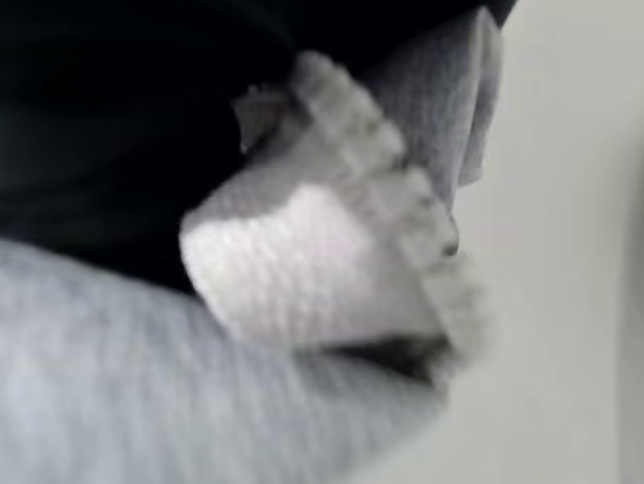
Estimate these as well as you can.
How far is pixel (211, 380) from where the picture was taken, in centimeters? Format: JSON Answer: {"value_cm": 7.1}
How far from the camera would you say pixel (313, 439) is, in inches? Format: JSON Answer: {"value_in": 3.0}
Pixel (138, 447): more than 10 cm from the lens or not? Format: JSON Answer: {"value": false}
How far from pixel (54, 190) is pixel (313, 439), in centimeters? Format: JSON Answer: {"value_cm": 5.8}
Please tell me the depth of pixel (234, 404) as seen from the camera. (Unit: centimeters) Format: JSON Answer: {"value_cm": 7.1}
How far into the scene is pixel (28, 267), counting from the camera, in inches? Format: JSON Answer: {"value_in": 2.8}
